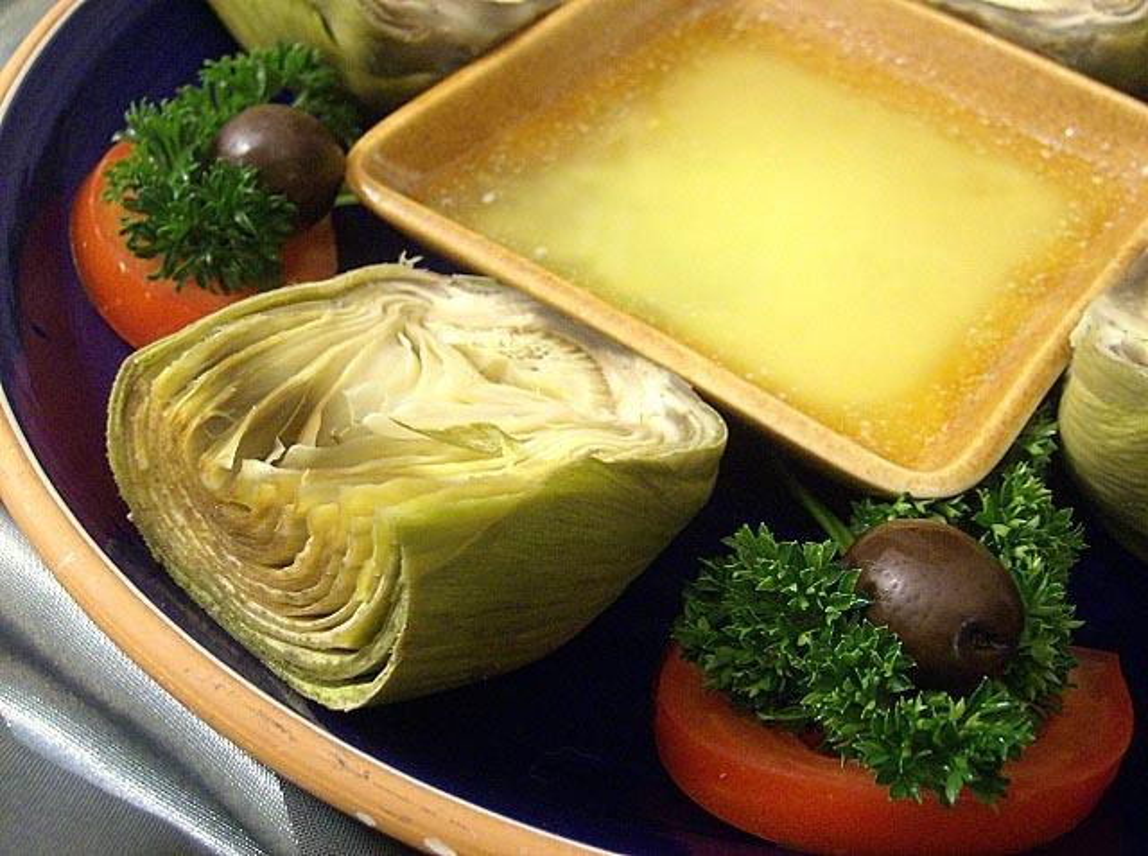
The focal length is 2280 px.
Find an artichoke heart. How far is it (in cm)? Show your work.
Position in the image: (404, 474)
Edges: (113, 469), (711, 480)
Apparent span = √((711 - 113)² + (480 - 469)²) = 598 px
Actual span ≈ 7.2 cm
Depth = focal length · actual span / apparent span = 2280 · 7.2 / 598 = 27.5 cm
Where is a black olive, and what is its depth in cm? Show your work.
Position in the image: (940, 600)
Edges: (874, 528), (1003, 672)
Apparent span = √((1003 - 874)² + (672 - 528)²) = 193 px
Actual span ≈ 2.2 cm
Depth = focal length · actual span / apparent span = 2280 · 2.2 / 193 = 26.0 cm
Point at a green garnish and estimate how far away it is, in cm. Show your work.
Position in the image: (863, 668)
Edges: (705, 672), (1071, 607)
Apparent span = √((1071 - 705)² + (672 - 607)²) = 372 px
Actual span ≈ 4.3 cm
Depth = focal length · actual span / apparent span = 2280 · 4.3 / 372 = 26.4 cm
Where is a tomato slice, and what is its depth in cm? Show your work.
Position in the image: (160, 296)
Edges: (74, 257), (329, 275)
Apparent span = √((329 - 74)² + (275 - 257)²) = 256 px
Actual span ≈ 3.6 cm
Depth = focal length · actual span / apparent span = 2280 · 3.6 / 256 = 32.1 cm
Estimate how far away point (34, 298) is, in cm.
31.9
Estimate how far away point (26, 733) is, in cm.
30.7
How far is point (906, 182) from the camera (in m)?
0.34
